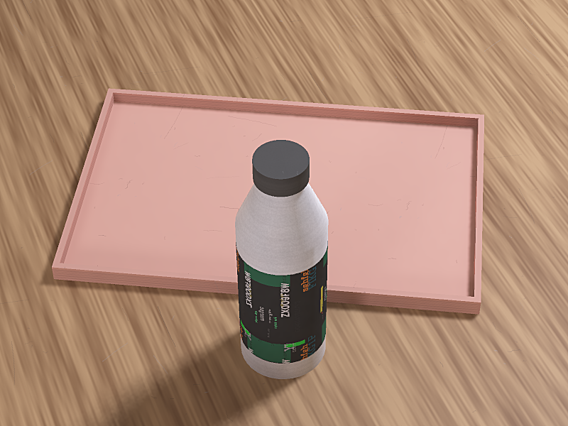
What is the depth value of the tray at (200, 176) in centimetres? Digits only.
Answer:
91.2
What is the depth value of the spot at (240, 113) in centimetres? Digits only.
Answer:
95.6
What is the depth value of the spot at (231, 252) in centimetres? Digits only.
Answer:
86.3
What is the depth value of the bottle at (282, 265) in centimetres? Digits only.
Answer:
72.4
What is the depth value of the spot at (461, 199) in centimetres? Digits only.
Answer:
89.5
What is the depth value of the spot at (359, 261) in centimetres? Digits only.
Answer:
85.6
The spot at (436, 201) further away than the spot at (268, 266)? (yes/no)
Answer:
yes
